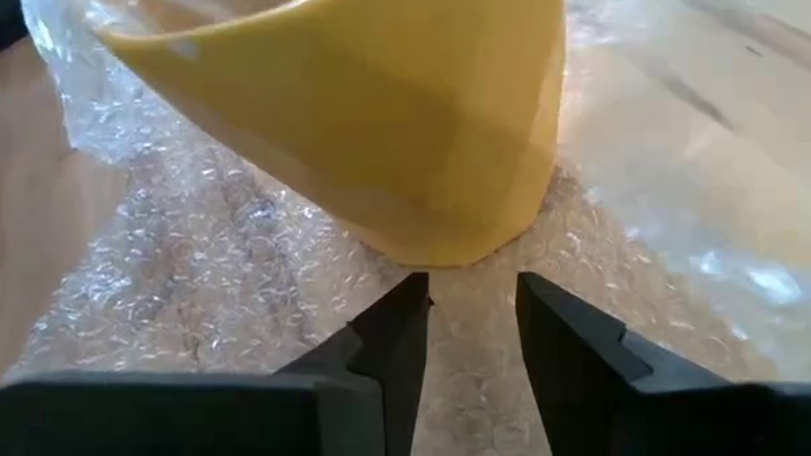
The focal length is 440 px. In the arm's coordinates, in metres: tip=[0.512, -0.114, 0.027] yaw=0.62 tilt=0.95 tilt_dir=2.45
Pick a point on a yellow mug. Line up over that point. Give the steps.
Yellow mug: at (390, 105)
Going straight down, the gripper lands at: (495, 322)
Offset right in the image ≈ 0.000 m
Offset up in the image ≈ 0.014 m
Image right, in the arm's axes = (cos(yaw), sin(yaw)) = (cos(0.62), sin(0.62)) = (0.814, 0.581)
Image up, in the arm's axes = (-sin(yaw), cos(yaw)) = (-0.581, 0.814)
Move = offset right · image right + offset up · image up = 0.000 · (0.814, 0.581) + 0.014 · (-0.581, 0.814) = (-0.008, 0.011) m
Target = tip + move = (0.512, -0.114) + (-0.008, 0.011) = (0.504, -0.103) m
Length of the move = √((-0.008)² + 0.011²) = 0.014 m
Already lined up (within 0.02 m)? 0.014 < 0.02, so yes
